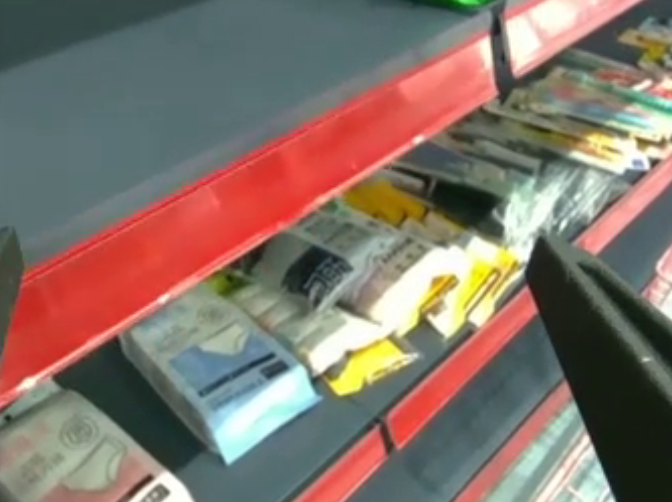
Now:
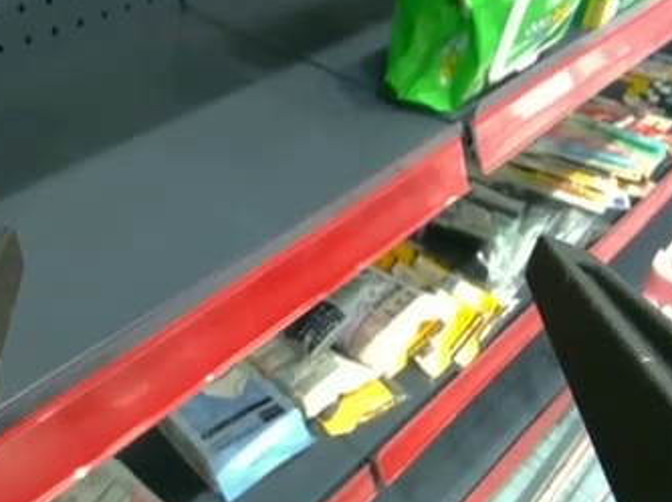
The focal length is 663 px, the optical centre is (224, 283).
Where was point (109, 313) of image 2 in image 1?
[86, 186]
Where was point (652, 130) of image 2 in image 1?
[671, 93]
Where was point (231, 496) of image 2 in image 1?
[230, 458]
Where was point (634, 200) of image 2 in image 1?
[654, 162]
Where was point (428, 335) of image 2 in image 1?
[441, 292]
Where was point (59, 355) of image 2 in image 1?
[23, 227]
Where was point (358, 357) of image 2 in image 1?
[366, 314]
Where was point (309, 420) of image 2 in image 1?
[315, 377]
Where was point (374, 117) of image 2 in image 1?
[390, 11]
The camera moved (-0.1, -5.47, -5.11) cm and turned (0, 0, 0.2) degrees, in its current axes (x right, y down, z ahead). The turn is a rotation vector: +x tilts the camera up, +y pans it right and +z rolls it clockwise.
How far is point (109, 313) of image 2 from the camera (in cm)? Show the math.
In image 1: (86, 186)
Lens distortion: small
With the camera's turn undone = (86, 186) rotated by (0, 0, -0.2) degrees = (86, 186)
Shift in y = 186 − 313 = -127 px
Pixels from centre = 186 − 283 = -97 px
Depth = (focal length × move down − pixels from centre × move ahead) ÷ shift = (663 × (-5.47) − (-97) × (-5.11)) ÷ (-127) = (-3626.61 − 495.67) ÷ (-127) = -4122.28 ÷ (-127) = 32.5 cm
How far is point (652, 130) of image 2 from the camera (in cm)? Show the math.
In image 1: (671, 93)
Lens distortion: small
With the camera's turn undone = (671, 93) rotated by (0, 0, -0.2) degrees = (670, 91)
Shift in y = 91 − 130 = -39 px
Pixels from centre = 91 − 283 = -192 px
Depth = (focal length × move down − pixels from centre × move ahead) ÷ shift = (663 × (-5.47) − (-192) × (-5.11)) ÷ (-39) = (-3626.61 − 981.12) ÷ (-39) = -4607.73 ÷ (-39) = 118.1 cm
